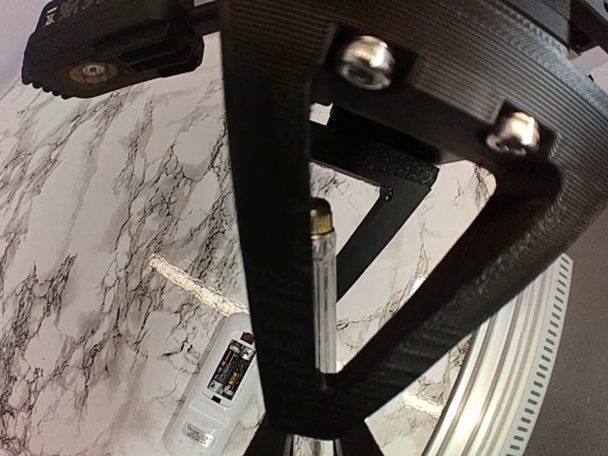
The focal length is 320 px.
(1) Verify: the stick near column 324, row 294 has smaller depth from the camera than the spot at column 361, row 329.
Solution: yes
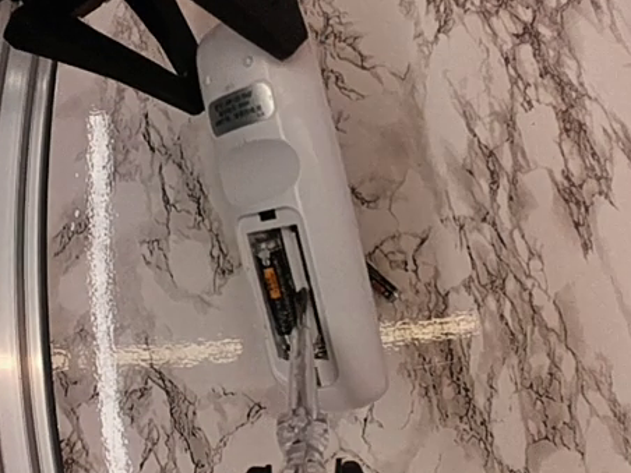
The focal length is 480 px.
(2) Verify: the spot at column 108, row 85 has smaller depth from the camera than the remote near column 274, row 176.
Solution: no
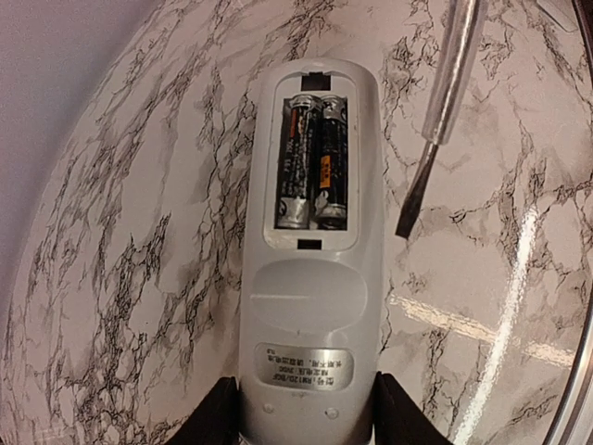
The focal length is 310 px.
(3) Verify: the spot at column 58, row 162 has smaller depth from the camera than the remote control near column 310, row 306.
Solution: no
